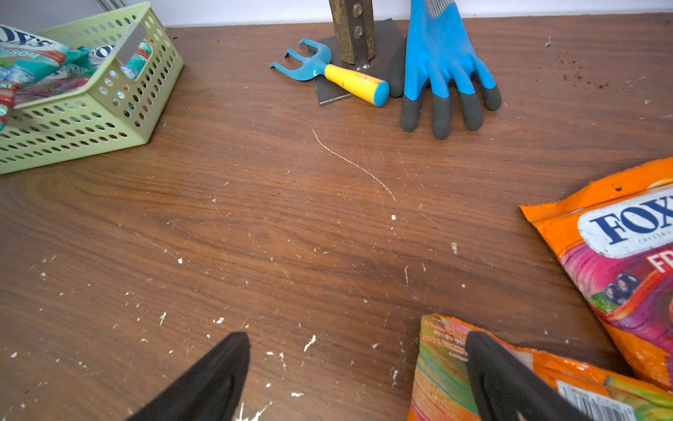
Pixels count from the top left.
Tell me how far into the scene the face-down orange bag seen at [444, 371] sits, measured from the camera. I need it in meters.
The face-down orange bag seen at [444, 371] sits about 0.151 meters away.
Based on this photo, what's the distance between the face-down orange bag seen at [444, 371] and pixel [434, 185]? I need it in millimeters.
That's roughly 150 millimeters.
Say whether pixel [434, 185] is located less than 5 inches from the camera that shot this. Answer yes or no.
no
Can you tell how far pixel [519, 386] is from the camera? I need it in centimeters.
Depth: 6.3 centimeters.
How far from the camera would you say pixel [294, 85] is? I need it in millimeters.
About 353 millimeters.
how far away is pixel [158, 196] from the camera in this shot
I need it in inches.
Somewhere near 11.6 inches.
